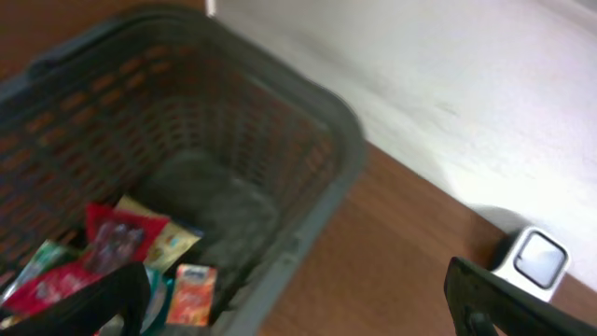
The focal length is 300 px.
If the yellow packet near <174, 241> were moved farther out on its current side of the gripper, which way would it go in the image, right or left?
left
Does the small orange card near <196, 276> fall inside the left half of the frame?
yes
